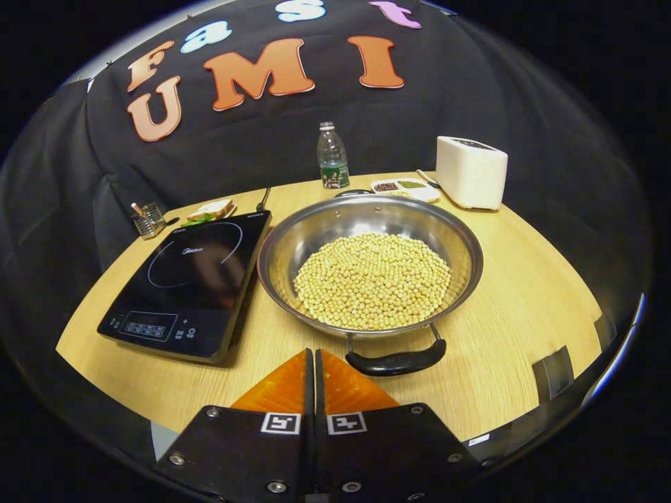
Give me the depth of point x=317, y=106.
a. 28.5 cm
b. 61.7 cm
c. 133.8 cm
b
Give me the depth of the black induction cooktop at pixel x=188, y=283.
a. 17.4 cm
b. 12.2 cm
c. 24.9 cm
c
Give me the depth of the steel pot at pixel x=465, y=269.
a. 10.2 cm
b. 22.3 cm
b
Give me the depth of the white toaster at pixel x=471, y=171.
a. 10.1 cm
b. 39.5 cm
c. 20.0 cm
b
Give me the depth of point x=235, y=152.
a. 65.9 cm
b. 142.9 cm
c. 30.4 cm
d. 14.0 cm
a
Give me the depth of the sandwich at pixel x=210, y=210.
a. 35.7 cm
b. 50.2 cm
b
